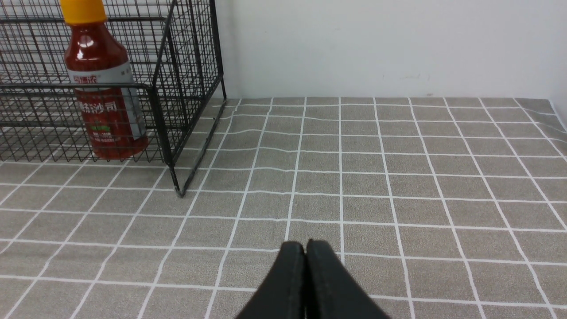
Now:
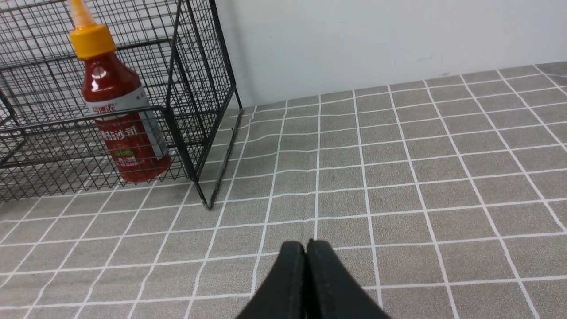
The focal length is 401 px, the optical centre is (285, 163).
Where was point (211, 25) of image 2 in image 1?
[207, 10]
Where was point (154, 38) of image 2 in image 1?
[147, 15]
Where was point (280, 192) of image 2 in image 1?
[256, 189]
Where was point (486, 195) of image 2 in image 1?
[456, 217]
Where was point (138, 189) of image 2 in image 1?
[109, 166]
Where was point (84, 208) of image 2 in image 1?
[49, 179]
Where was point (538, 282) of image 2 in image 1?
[496, 307]
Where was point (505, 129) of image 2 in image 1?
[480, 155]
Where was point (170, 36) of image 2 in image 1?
[164, 15]
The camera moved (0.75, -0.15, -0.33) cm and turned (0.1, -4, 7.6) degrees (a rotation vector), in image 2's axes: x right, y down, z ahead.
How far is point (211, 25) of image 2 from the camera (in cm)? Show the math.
Match in image 1: (207, 10)
Lens distortion: small
Without the rotation = (207, 10) rotated by (-0.1, 4, -7.6) degrees = (217, 22)
Parallax in x = 217 − 211 = 6 px, too small to triangulate
Estimated depth ≈ 52.4 cm
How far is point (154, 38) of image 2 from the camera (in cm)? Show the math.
Match in image 1: (147, 15)
Lens distortion: small
Without the rotation = (147, 15) rotated by (-0.1, 4, -7.6) degrees = (160, 36)
Parallax in x = 160 − 154 = 6 px, too small to triangulate
Estimated depth ≈ 56.9 cm
